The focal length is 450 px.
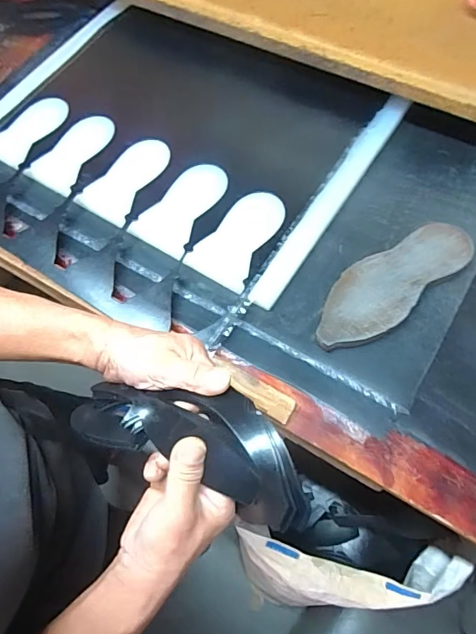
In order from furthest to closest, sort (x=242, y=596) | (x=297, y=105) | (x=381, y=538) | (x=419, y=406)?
1. (x=242, y=596)
2. (x=381, y=538)
3. (x=297, y=105)
4. (x=419, y=406)

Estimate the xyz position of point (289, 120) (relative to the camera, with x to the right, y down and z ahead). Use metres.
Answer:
(0.083, -0.314, 0.733)

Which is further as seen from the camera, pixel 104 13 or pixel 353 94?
pixel 104 13

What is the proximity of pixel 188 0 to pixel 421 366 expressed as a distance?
68.2 cm

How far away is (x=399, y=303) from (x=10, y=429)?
1.534ft

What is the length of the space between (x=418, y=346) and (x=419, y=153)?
0.33 m

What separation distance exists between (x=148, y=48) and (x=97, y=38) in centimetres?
9.8

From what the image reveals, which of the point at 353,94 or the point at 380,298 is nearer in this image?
the point at 380,298

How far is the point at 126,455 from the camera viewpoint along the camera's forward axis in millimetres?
1362

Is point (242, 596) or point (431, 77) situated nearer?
point (431, 77)

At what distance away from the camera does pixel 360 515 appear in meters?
0.82

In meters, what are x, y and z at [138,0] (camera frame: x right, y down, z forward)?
(-0.174, -0.553, 0.798)

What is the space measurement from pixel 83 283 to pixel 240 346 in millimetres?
237

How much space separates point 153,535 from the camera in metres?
0.34

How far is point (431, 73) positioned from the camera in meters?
0.65

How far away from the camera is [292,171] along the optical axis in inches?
27.05

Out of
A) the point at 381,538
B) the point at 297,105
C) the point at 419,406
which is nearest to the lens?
the point at 419,406

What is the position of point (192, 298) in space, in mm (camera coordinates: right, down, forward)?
(-64, -26, 634)

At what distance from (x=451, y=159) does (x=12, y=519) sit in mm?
739

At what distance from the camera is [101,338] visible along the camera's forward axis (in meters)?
0.40

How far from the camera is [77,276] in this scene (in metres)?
0.63

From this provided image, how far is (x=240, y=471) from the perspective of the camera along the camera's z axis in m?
0.36

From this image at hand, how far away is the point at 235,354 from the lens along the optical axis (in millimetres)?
588
